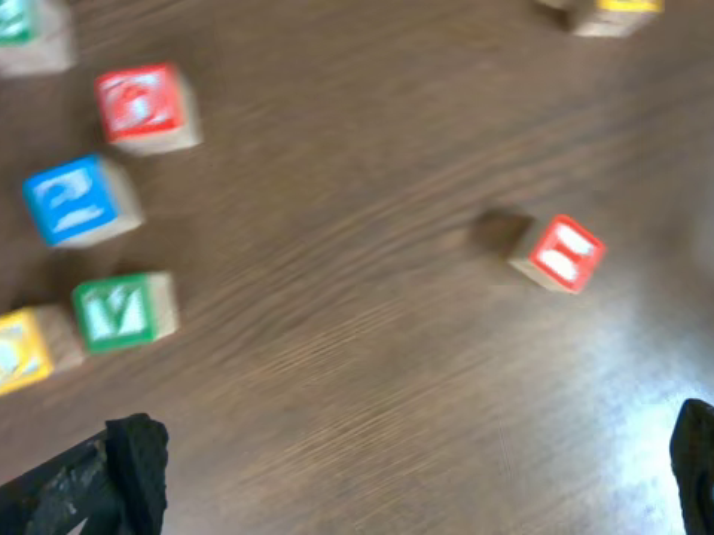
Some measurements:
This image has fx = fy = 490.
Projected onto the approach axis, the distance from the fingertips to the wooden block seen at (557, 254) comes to 151 mm.
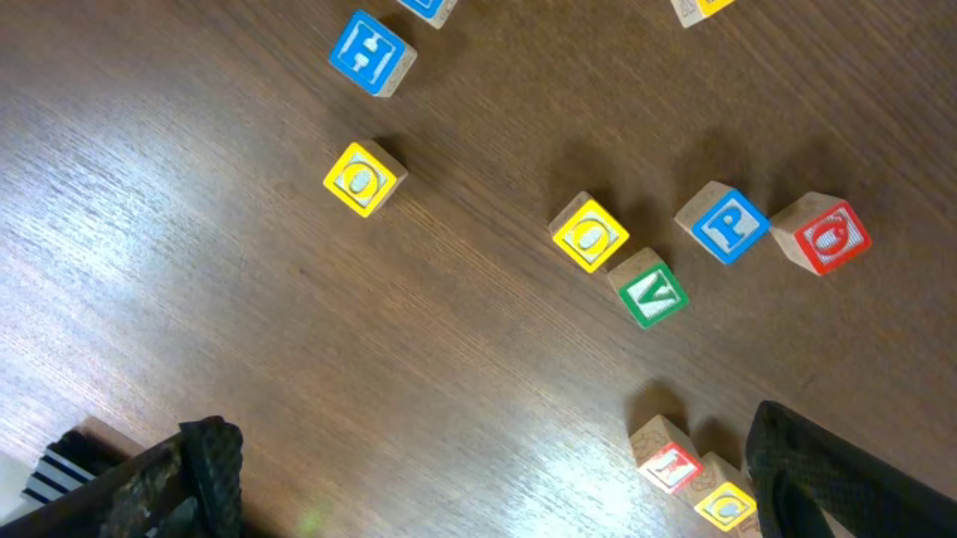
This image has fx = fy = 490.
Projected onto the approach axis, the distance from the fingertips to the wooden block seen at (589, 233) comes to 173 mm.
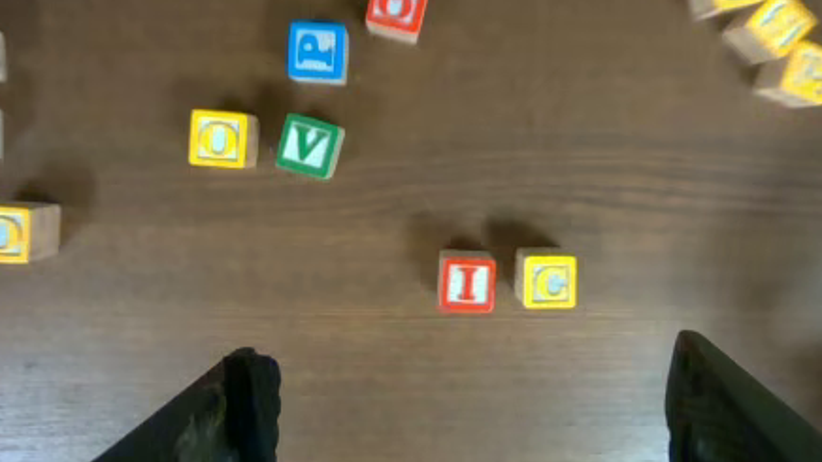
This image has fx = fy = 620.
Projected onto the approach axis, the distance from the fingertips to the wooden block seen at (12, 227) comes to 210 mm.
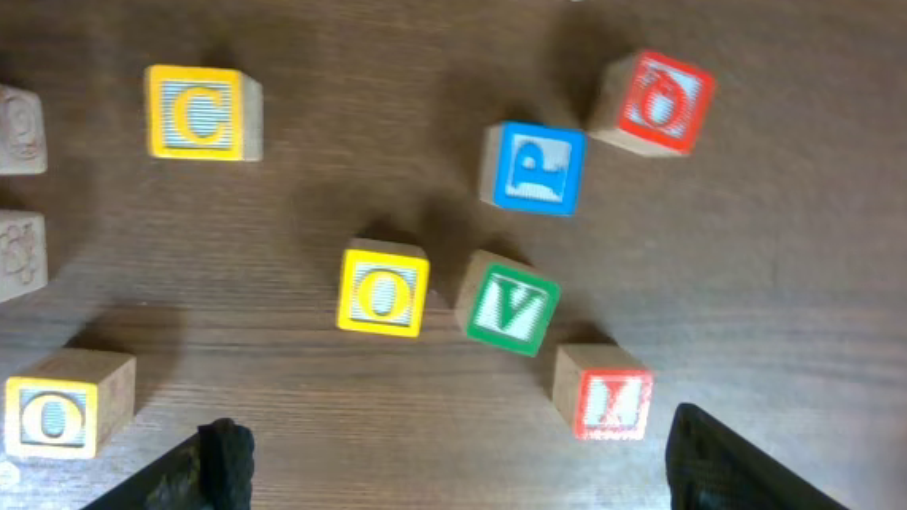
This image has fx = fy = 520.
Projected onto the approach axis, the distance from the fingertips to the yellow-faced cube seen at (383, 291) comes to 95 mm.
